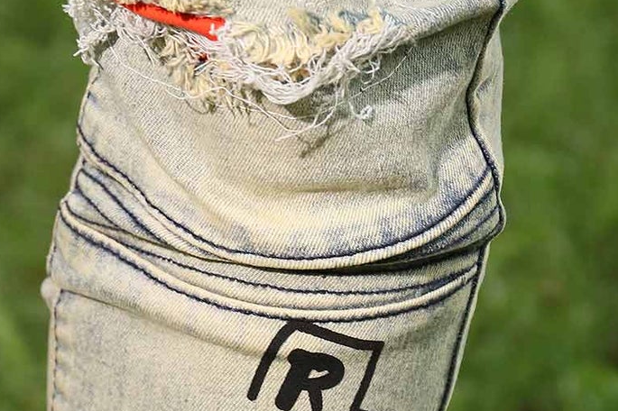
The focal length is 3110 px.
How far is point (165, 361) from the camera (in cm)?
114.6
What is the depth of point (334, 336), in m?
1.127
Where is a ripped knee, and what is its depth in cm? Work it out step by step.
Pixel: (235, 43)
Endpoints: (68, 7), (373, 76)
Size in the image = sqrt((373 - 68)^2 + (76 - 7)^2) = 313 px
Actual size ≈ 11.0 cm
Depth = focal length * actual size / size in the image = 3110 * 11.0 / 313 = 109.3 cm
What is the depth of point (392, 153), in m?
1.112
